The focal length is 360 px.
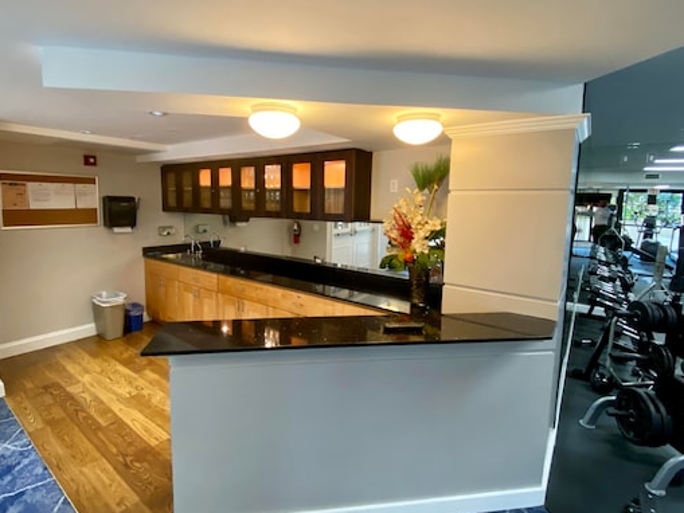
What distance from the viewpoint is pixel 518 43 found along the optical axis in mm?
1336

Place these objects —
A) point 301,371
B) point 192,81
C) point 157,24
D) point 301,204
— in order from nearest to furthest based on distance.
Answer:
point 157,24 → point 192,81 → point 301,371 → point 301,204

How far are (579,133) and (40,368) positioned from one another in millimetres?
4813

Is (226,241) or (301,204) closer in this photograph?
(301,204)

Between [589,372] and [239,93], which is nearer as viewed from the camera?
[239,93]

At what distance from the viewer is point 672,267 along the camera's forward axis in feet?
11.6

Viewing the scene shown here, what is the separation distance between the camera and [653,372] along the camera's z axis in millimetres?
2867

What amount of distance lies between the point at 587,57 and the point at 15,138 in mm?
4533

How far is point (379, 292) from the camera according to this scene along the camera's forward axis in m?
3.44

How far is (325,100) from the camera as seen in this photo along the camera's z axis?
158cm

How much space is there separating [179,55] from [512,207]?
1.78m

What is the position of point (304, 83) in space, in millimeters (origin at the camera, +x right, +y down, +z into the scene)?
(-169, -763, 1554)

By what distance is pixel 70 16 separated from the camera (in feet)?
3.74

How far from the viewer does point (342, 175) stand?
10.7 feet

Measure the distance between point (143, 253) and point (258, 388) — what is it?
12.5ft

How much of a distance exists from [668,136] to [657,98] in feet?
4.78

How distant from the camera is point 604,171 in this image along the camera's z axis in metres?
4.10

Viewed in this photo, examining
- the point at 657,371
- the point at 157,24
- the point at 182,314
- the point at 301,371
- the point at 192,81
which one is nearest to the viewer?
the point at 157,24

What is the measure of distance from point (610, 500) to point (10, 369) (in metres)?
4.89

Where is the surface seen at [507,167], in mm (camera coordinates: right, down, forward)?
(889, -491, 1990)

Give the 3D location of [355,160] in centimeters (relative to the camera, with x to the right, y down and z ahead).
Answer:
(11, -85, 316)

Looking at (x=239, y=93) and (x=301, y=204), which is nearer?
(x=239, y=93)

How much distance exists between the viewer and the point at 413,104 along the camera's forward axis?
5.42ft
